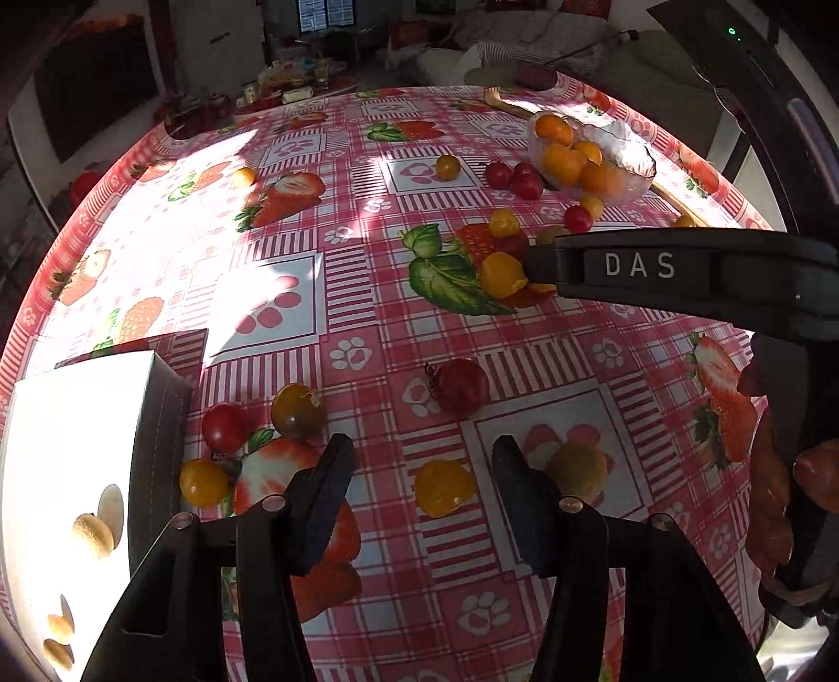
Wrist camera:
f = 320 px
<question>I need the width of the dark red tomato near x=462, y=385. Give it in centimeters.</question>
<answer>About 2.3 centimeters</answer>
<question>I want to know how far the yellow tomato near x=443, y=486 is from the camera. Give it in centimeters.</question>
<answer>About 10.4 centimeters</answer>
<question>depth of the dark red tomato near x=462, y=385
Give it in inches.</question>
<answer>About 4.8 inches</answer>
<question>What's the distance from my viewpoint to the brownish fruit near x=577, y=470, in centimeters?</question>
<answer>About 10.2 centimeters</answer>
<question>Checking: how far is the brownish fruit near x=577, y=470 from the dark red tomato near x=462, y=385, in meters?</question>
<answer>About 0.054 meters</answer>
